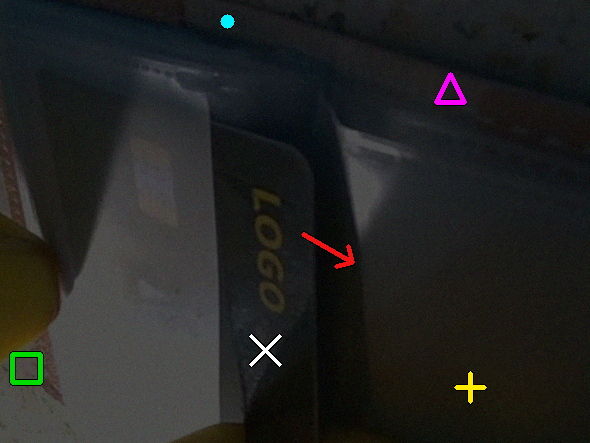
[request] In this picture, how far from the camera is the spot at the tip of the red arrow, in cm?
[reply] 8.1
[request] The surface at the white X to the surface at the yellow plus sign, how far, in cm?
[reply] 2.9
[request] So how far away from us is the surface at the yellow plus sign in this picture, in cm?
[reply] 7.7
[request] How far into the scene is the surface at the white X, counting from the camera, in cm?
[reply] 9.3
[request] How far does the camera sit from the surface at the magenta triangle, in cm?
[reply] 6.5
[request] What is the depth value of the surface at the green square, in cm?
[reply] 19.9
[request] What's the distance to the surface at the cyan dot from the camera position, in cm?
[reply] 8.3
